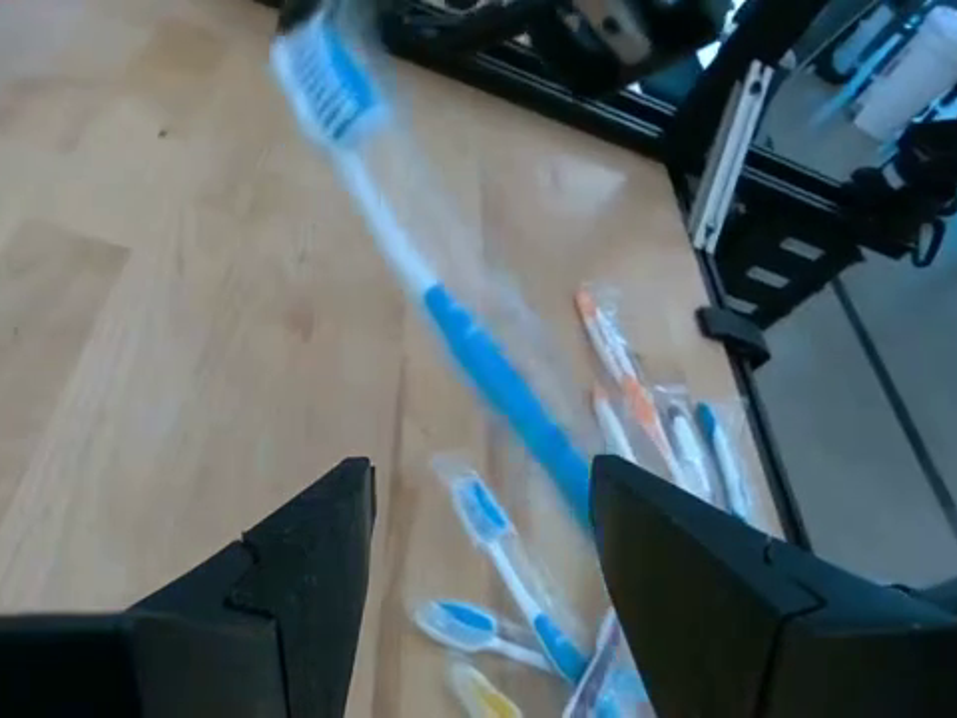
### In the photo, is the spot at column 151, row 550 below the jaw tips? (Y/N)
Y.

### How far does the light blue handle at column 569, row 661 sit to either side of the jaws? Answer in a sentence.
Measured sideways from the fingers, the position of the light blue handle at column 569, row 661 is 5.2 centimeters right.

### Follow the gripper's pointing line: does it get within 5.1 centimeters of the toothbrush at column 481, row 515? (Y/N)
N

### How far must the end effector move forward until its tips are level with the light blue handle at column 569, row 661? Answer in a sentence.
Depth-wise, along the approach, the light blue handle at column 569, row 661 lies in front of the fingers by 11.2 centimeters.

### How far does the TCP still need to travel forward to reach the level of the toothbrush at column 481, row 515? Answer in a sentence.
Ignoring sideways offset, the toothbrush at column 481, row 515 is ahead of the fingertips along the approach axis by 15.3 centimeters.

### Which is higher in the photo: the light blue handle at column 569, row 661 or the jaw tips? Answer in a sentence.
In the photo, the jaw tips appear higher than the light blue handle at column 569, row 661.

